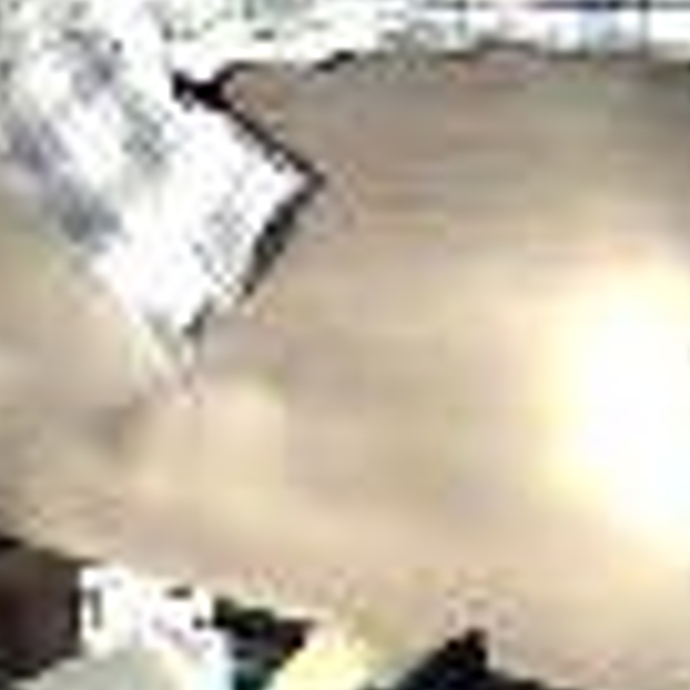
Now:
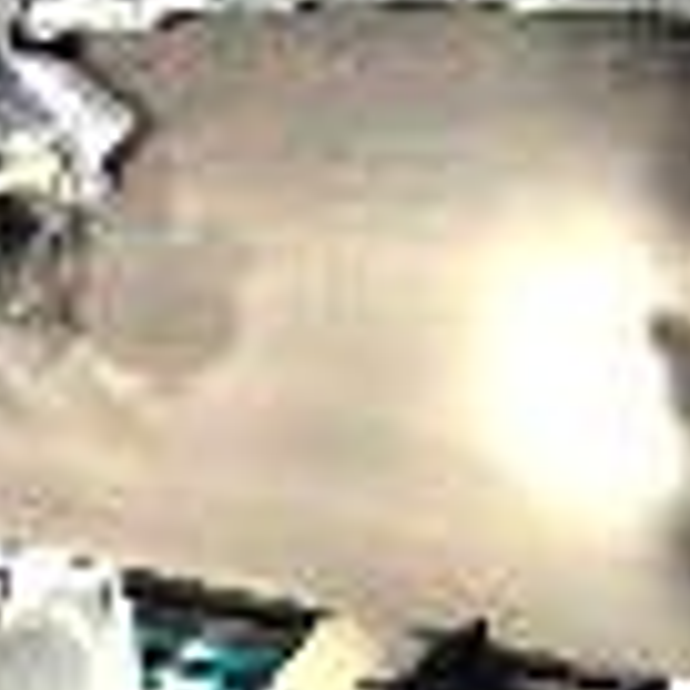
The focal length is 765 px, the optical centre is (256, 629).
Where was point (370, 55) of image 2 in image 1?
[499, 103]
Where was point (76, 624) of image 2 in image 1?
[168, 654]
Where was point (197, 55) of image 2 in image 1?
[321, 95]
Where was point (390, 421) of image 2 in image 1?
[500, 470]
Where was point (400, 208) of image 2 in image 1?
[526, 258]
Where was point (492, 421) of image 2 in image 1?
[610, 475]
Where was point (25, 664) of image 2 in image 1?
out of view
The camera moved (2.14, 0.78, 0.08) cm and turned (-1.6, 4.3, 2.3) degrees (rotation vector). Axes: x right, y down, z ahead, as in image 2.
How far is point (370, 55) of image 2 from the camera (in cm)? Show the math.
Same point in image 1: (499, 103)
Lens distortion: too large to triangulate
Estimated depth ≈ 23.8 cm
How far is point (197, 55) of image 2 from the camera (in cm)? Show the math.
Same point in image 1: (321, 95)
Lens distortion: too large to triangulate
Estimated depth ≈ 26.7 cm
